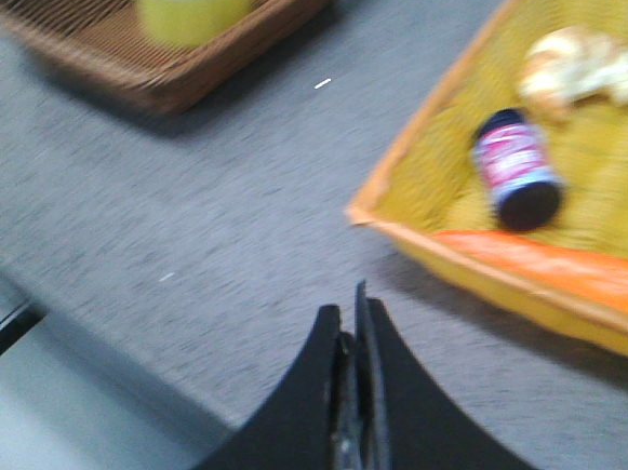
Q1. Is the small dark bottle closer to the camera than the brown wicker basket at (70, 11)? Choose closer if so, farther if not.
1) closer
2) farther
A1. 1

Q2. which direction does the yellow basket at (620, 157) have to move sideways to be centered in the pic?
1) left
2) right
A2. 1

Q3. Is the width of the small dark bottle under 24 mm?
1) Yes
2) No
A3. 2

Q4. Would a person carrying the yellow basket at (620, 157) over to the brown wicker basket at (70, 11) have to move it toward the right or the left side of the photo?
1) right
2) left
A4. 2

